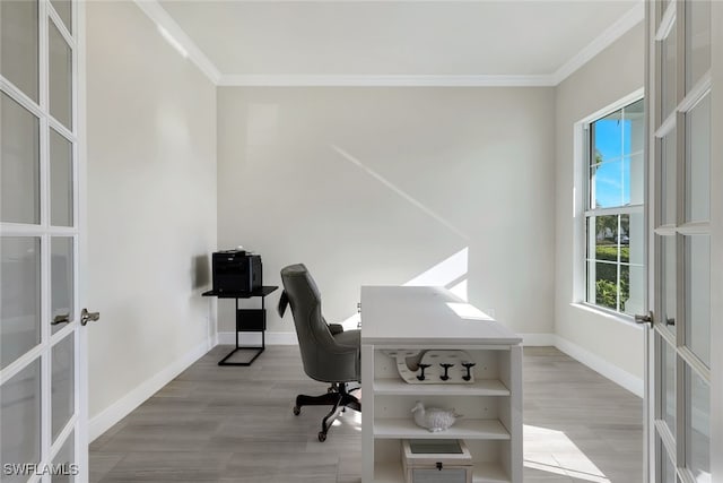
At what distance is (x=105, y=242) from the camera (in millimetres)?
2445

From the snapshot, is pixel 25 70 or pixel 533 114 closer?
pixel 25 70

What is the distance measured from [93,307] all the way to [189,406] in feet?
3.25

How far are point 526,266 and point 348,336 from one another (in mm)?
2492

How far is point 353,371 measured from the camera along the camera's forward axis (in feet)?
7.94

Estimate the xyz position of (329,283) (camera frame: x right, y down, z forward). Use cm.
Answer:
(-36, 46, 432)

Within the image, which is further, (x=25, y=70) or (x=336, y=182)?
(x=336, y=182)

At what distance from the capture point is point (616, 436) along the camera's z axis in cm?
240

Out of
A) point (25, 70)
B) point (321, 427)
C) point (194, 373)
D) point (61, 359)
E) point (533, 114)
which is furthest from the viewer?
point (533, 114)

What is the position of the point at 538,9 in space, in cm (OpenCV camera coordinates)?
(137, -179, 302)

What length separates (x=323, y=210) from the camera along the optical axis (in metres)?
4.33

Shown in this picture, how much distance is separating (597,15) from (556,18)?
30 cm

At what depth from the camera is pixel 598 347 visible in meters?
3.54

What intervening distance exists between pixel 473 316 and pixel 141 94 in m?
2.76

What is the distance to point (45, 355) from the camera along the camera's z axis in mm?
1090

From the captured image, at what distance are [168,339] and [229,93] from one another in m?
2.67

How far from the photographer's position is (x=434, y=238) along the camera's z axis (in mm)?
4324

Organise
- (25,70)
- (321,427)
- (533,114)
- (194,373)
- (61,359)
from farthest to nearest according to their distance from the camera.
1. (533,114)
2. (194,373)
3. (321,427)
4. (61,359)
5. (25,70)

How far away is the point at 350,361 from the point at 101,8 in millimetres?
2646

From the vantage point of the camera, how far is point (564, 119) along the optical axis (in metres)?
4.11

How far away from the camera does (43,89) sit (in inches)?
43.4

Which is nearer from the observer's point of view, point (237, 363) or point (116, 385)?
point (116, 385)

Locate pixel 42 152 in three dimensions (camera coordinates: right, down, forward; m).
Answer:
(-0.90, -0.25, 1.10)
